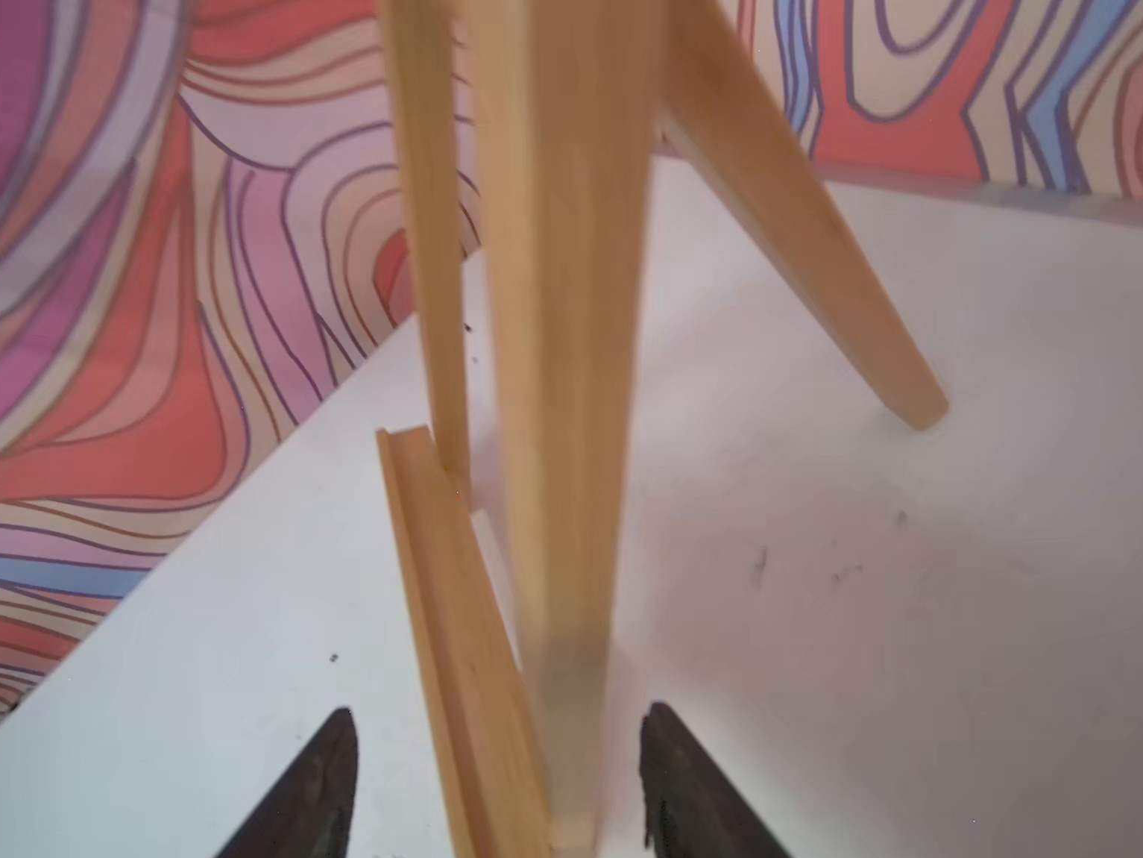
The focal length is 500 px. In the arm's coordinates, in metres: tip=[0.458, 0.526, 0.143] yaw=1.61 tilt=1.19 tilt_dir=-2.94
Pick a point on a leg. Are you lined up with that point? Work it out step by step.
Leg: pixel (420, 175)
Spot straight below the gripper: (629, 811)
Gap right in the picture ≈ -0.009 m
Gap up in the picture ≈ 0.129 m
Picture right, in the arm's axes = (cos(yaw), sin(yaw)) = (cos(1.61), sin(1.61)) = (-0.039, 0.999)
Picture up, in the arm's axes = (-sin(yaw), cos(yaw)) = (-0.999, -0.039)
Move = gap right × picture right + gap up × picture up = -0.009 × (-0.039, 0.999) + 0.129 × (-0.999, -0.039) = (-0.129, -0.014) m
Target = tip + move = (0.458, 0.526) + (-0.129, -0.014) = (0.329, 0.512) m
Length of the move = √((-0.129)² + (-0.014)²) = 0.130 m
Lined up (within 0.02 m)? 0.130 ≥ 0.02, so no
